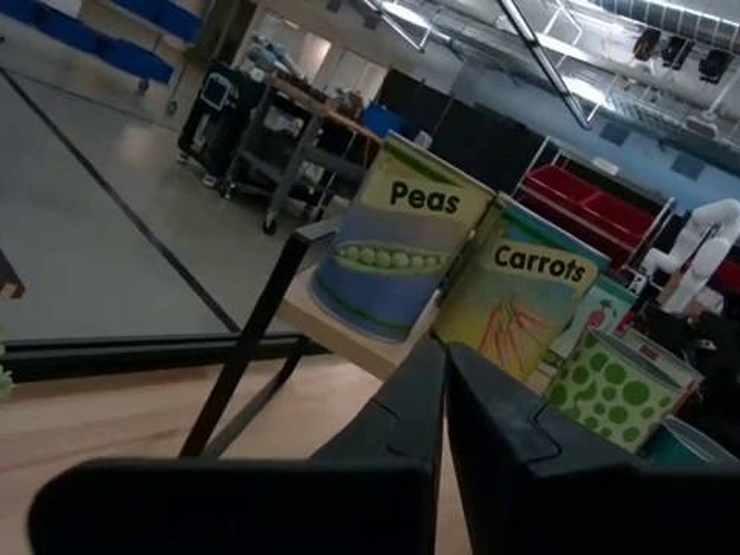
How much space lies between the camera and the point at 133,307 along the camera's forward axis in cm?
207.0

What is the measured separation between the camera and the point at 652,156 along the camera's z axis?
407.6 cm

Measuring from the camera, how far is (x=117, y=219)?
2753 mm

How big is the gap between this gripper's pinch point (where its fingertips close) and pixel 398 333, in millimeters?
166

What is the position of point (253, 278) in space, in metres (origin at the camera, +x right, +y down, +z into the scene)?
(-0.658, 0.006, 2.900)

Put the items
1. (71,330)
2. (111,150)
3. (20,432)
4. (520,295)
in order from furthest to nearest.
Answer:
(111,150)
(71,330)
(20,432)
(520,295)

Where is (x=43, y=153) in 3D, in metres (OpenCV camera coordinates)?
(-1.905, -0.726, 3.050)

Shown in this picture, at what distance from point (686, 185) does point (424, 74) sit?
2.482 m

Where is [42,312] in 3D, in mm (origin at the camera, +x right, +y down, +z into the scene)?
(-1123, 120, 1786)

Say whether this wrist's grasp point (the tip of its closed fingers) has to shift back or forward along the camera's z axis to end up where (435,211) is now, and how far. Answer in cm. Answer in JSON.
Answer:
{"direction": "forward", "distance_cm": 14.9}

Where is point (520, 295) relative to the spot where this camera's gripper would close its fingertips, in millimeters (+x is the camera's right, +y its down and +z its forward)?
(63, -10, 156)

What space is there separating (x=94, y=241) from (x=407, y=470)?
2702 mm

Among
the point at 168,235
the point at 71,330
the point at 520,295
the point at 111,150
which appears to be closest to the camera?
the point at 520,295

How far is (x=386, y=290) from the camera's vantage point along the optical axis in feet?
0.864

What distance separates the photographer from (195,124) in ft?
13.044

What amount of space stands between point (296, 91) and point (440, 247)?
3.586 metres

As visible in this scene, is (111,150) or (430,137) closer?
(111,150)

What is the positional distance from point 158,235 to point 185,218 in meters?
0.427

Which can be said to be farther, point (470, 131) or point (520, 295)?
point (470, 131)

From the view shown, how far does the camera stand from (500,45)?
4.374 metres

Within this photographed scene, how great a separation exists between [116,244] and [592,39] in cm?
381.5

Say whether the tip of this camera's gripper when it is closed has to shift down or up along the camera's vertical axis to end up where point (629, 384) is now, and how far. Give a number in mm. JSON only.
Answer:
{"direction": "down", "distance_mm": 38}

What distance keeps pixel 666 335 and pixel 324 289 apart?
0.477 meters

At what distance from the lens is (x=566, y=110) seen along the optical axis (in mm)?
4299

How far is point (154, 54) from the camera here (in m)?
4.615

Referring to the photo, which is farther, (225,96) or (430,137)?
(430,137)

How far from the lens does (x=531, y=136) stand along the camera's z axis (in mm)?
4401
